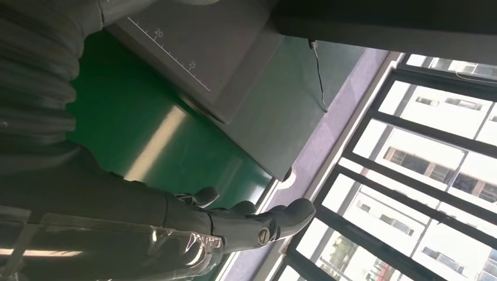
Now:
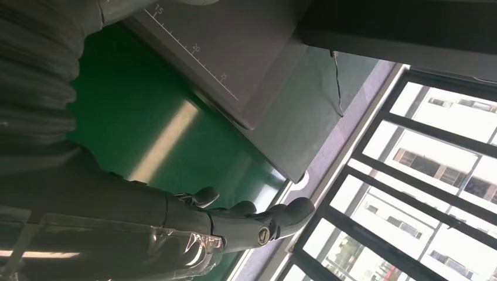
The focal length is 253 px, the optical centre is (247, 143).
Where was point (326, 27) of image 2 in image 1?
[299, 15]
